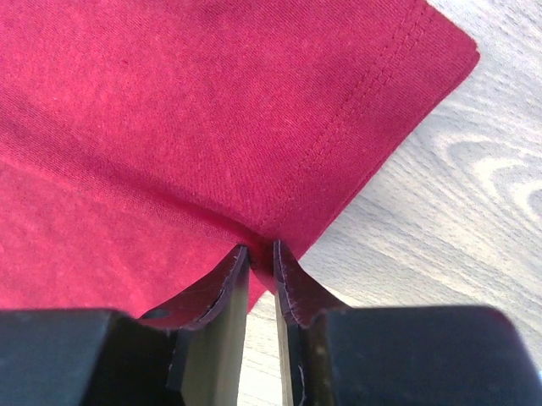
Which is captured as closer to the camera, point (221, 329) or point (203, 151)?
point (221, 329)

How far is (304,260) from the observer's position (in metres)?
0.164

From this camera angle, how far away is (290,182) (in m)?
0.139

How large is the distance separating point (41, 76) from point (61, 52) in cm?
1.4

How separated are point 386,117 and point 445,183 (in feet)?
0.133

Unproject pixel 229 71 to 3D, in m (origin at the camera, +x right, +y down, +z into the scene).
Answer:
(-0.015, -0.048, 0.120)

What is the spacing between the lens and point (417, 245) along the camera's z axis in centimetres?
15.7

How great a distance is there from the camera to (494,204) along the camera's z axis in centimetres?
14.4

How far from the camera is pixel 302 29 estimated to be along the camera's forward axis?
11.2 centimetres

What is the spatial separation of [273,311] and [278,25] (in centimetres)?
13.9

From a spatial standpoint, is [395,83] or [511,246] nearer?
[395,83]

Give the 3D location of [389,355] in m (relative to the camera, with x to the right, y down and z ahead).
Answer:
(0.011, 0.014, 0.031)

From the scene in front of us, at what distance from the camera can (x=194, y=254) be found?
0.540 feet

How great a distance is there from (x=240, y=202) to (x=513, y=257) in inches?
5.21

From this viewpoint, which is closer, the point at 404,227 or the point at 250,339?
the point at 404,227

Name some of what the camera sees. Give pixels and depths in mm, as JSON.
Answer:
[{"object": "red cloth", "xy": [279, 127], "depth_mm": 129}]

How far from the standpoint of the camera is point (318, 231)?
0.497ft

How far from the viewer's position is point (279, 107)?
0.412ft
